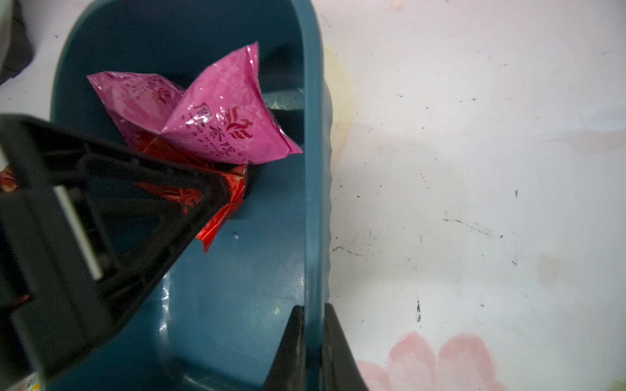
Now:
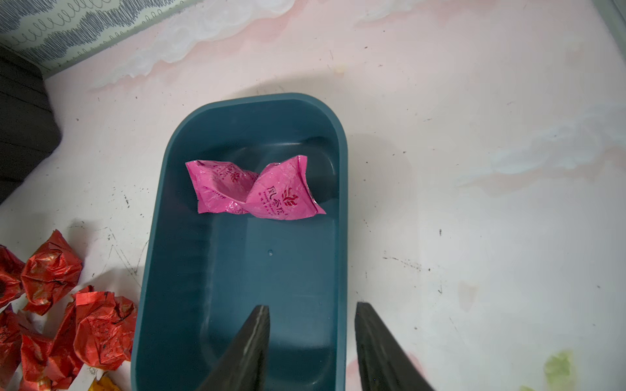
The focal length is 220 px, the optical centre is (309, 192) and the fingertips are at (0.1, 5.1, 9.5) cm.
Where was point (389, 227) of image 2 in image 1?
[451, 184]
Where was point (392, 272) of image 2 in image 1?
[454, 237]
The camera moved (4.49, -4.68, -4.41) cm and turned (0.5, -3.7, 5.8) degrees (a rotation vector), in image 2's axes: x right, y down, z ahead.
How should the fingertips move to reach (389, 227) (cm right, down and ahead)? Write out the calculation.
Same point in image 1: (451, 184)
Lens distortion: small
Without the rotation = (451, 184) rotated by (-0.5, 3.7, -5.8) degrees = (470, 170)
Disparity in x = 470 - 389 = 81 px
Pixels from centre = 470 - 309 = 161 px
Depth = (focal length * move right - pixels from centre * move ahead) / disparity = (220 * 4.49 - 161 * (-4.41)) / 81 = (987.8 - (-710.01)) / 81 = 1697.81 / 81 = 21.0 cm
Right of the camera ≈ 7.6 cm
Down from the camera ≈ 3.1 cm
Offset = (right, down, depth) - fingertips = (7.6, 3.1, 21.0) - (0.1, 5.1, 9.5) = (7.5, -2.0, 11.5) cm
Between the fingers? no
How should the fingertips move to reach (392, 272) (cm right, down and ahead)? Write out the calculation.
Same point in image 1: (454, 237)
Lens distortion: small
Without the rotation = (454, 237) rotated by (-0.5, 3.7, -5.8) degrees = (480, 225)
Disparity in x = 480 - 392 = 88 px
Pixels from centre = 480 - 309 = 171 px
Depth = (focal length * move right - pixels from centre * move ahead) / disparity = (220 * 4.49 - 171 * (-4.41)) / 88 = (987.8 - (-754.11)) / 88 = 1741.91 / 88 = 19.8 cm
Right of the camera ≈ 7.4 cm
Down from the camera ≈ 6.8 cm
Offset = (right, down, depth) - fingertips = (7.4, 6.8, 19.8) - (0.1, 5.1, 9.5) = (7.3, 1.7, 10.3) cm
Between the fingers? no
